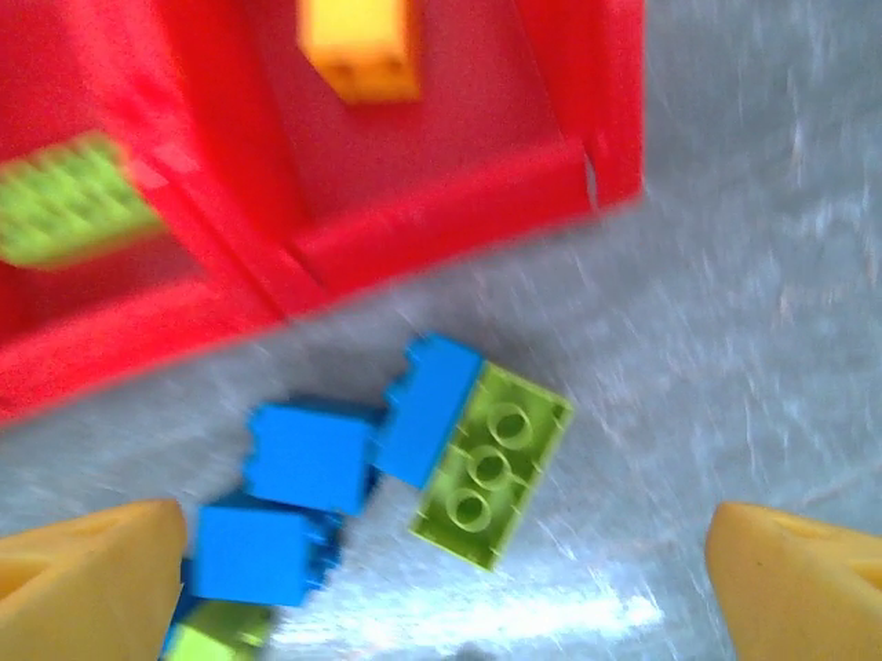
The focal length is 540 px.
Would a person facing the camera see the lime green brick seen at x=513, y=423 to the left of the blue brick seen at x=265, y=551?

yes

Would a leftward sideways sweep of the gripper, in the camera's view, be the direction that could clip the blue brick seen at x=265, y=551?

yes

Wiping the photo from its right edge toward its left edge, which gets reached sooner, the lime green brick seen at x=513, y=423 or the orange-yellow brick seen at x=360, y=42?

the lime green brick

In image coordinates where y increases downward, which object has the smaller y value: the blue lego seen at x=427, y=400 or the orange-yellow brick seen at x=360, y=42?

the orange-yellow brick

